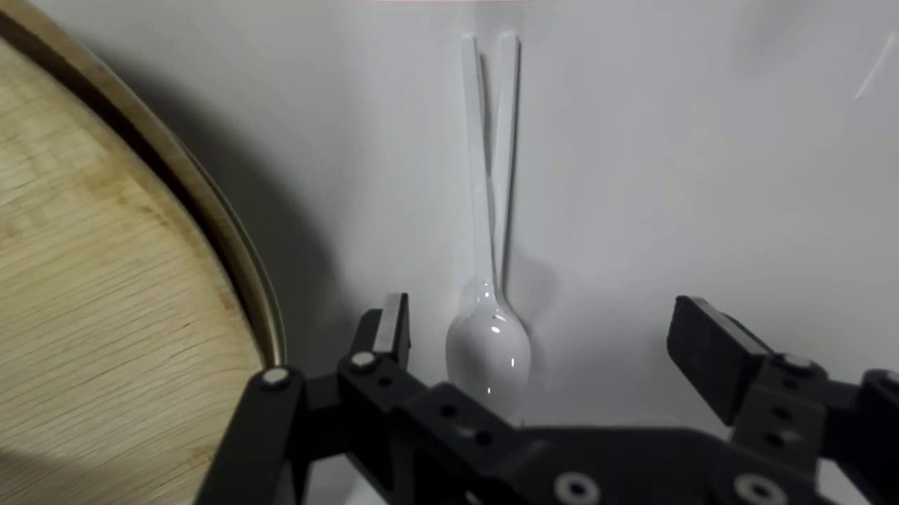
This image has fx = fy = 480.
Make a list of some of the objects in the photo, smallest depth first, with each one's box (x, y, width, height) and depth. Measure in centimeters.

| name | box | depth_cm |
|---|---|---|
| round wooden container | [0, 0, 283, 505] | 19.0 |
| white plastic spoon | [490, 32, 29, 258] | 19.6 |
| white plastic spoon | [446, 35, 84, 382] | 23.4 |

